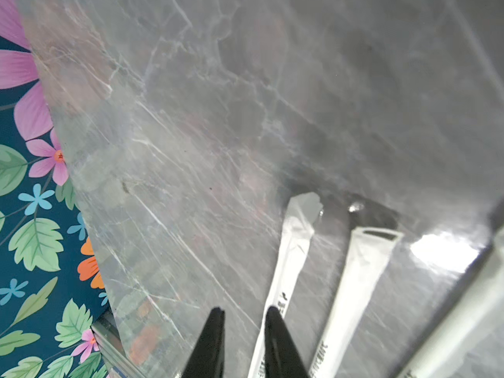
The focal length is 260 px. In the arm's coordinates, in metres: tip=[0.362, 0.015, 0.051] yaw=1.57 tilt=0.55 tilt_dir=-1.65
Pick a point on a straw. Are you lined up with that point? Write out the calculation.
Straw: at (291, 261)
Going straight down, the gripper lands at: (286, 259)
Gap right in the picture ≈ 0.002 m
Gap up in the picture ≈ 0.000 m
Picture right, in the arm's axes = (cos(yaw), sin(yaw)) = (cos(1.57), sin(1.57)) = (0.001, 1.000)
Picture up, in the arm's axes = (-sin(yaw), cos(yaw)) = (-1.000, 0.001)
Move = gap right × picture right + gap up × picture up = 0.002 × (0.001, 1.000) + 0.000 × (-1.000, 0.001) = (0.000, 0.002) m
Target = tip + move = (0.362, 0.015) + (0.000, 0.002) = (0.362, 0.017) m
Distance to move = √(0.000² + 0.002²) = 0.002 m
Lined up (within 0.02 m)? 0.002 < 0.02, so yes
